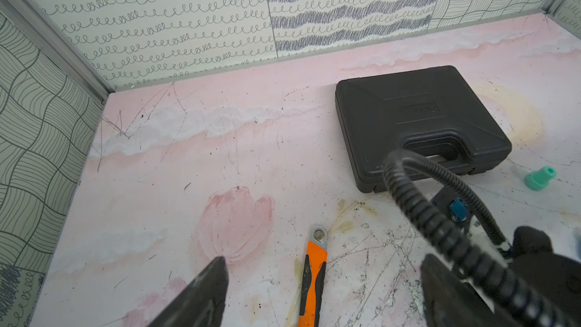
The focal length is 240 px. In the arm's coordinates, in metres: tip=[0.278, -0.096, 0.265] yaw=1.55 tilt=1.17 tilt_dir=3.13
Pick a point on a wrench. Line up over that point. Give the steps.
Wrench: at (312, 293)
Going straight down, the gripper lands at: (329, 322)
Offset right in the image ~ -0.020 m
Offset up in the image ~ 0.027 m
Image right, in the arm's axes = (cos(yaw), sin(yaw)) = (cos(1.55), sin(1.55)) = (0.021, 1.000)
Image up, in the arm's axes = (-sin(yaw), cos(yaw)) = (-1.000, 0.021)
Move = offset right * image right + offset up * image up = -0.020 * (0.021, 1.000) + 0.027 * (-1.000, 0.021) = (-0.027, -0.019) m
Target = tip + move = (0.278, -0.096) + (-0.027, -0.019) = (0.251, -0.115) m
Length of the move = sqrt((-0.027)**2 + (-0.019)**2) = 0.033 m
Lined up to begin with (within 0.02 m)? 0.033 >= 0.02, so no
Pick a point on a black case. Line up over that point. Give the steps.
Black case: at (413, 121)
Going straight down, the gripper lands at: (329, 322)
Offset right in the image ~ 0.135 m
Offset up in the image ~ 0.231 m
Image right, in the arm's axes = (cos(yaw), sin(yaw)) = (cos(1.55), sin(1.55)) = (0.021, 1.000)
Image up, in the arm's axes = (-sin(yaw), cos(yaw)) = (-1.000, 0.021)
Move = offset right * image right + offset up * image up = 0.135 * (0.021, 1.000) + 0.231 * (-1.000, 0.021) = (-0.228, 0.140) m
Target = tip + move = (0.278, -0.096) + (-0.228, 0.140) = (0.050, 0.044) m
Length of the move = sqrt((-0.228)**2 + 0.140**2) = 0.268 m
Lined up to begin with (within 0.02 m)? 0.268 >= 0.02, so no
